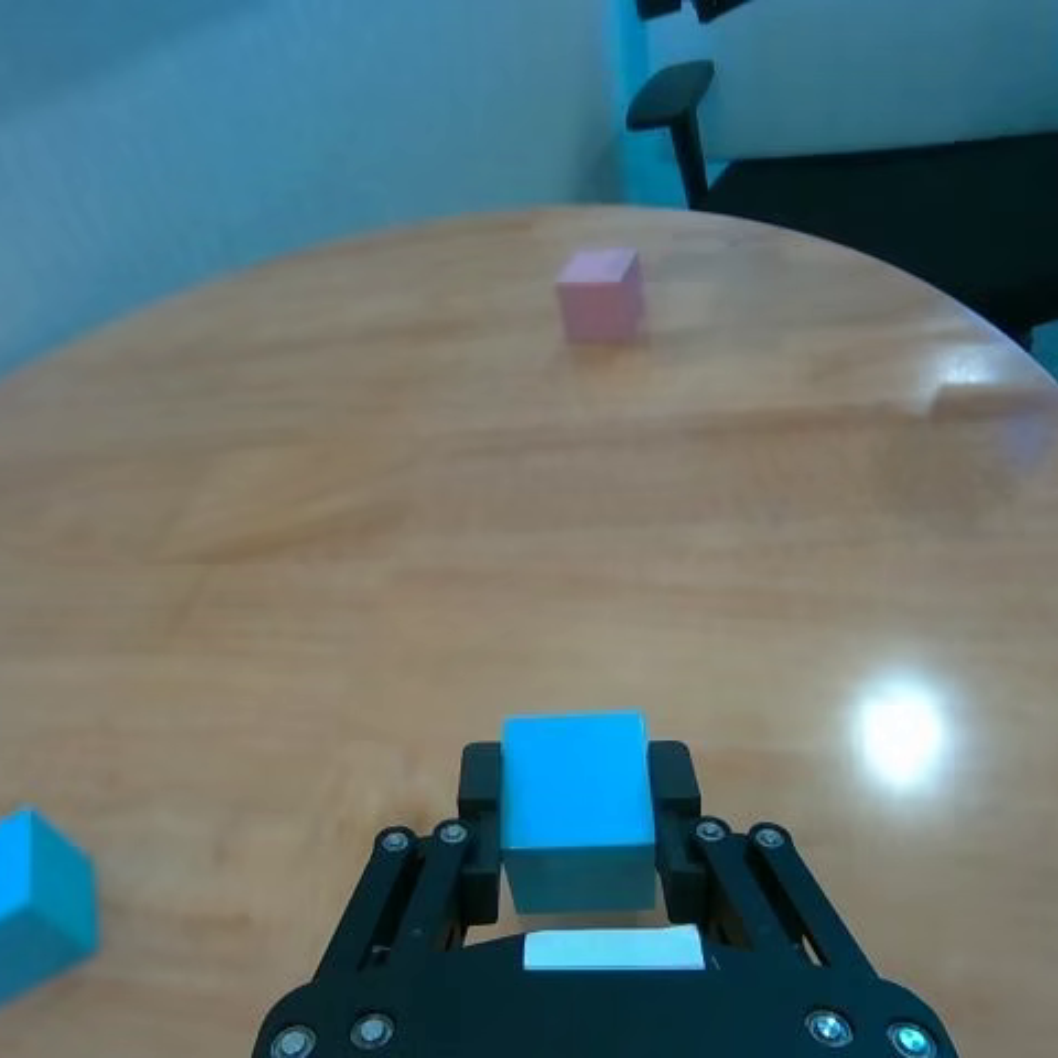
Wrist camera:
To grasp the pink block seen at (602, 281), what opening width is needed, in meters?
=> Roughly 0.038 m.
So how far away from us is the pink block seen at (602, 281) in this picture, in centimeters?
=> The camera is 37.3 cm from the pink block seen at (602, 281).
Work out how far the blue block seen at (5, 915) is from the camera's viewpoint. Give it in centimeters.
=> Approximately 20.3 cm.
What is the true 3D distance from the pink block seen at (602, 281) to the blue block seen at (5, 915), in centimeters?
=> They're about 30.7 cm apart.
